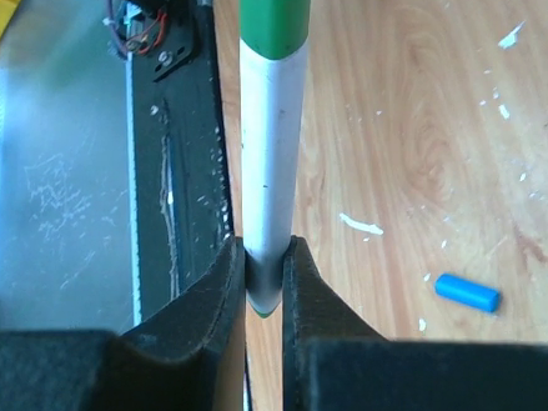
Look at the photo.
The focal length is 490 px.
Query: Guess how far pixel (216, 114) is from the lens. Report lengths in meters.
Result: approximately 0.421 m
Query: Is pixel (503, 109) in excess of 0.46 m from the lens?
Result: no
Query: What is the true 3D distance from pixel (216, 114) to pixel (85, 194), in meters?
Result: approximately 0.211 m
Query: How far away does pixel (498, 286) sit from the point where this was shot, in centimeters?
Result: approximately 24.7 cm
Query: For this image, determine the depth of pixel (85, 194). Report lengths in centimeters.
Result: approximately 54.4 cm
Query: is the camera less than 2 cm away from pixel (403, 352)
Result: no
